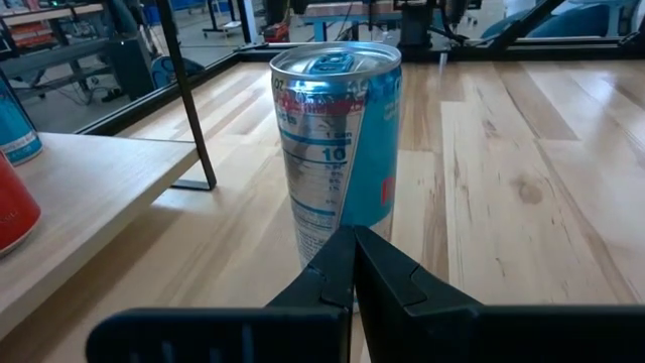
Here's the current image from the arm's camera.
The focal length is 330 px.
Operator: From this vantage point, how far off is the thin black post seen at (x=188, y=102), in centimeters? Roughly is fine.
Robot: That's 26 cm.
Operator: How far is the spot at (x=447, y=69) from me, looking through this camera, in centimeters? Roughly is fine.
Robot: About 56 cm.
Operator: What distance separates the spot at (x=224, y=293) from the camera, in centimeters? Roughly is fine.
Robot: It's 21 cm away.
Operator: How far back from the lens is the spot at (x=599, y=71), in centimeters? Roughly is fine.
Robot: Looks like 49 cm.
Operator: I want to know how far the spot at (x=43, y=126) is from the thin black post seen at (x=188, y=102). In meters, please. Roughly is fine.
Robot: Looks like 3.53 m.
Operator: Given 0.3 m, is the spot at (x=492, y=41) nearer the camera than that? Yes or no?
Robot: No.
